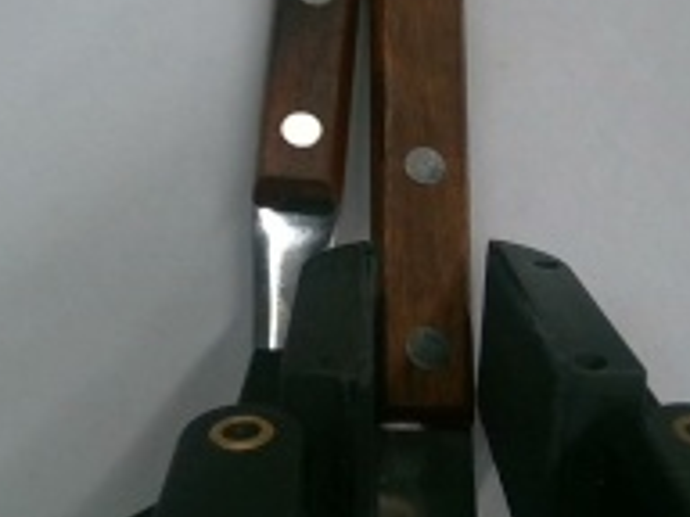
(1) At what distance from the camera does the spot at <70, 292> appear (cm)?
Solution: about 11.6 cm
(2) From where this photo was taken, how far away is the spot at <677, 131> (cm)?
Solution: about 13.1 cm
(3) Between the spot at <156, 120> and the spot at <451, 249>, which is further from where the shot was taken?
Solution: the spot at <156, 120>
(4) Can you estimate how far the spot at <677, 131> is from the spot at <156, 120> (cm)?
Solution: about 8.7 cm
